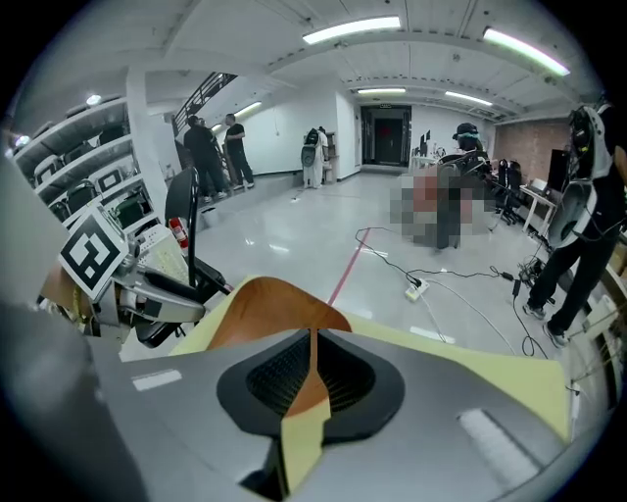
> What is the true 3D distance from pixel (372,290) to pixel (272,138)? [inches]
201.6 inches
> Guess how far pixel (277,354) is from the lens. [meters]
0.071 meters
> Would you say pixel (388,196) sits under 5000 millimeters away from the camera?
yes
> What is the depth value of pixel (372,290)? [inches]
34.5 inches
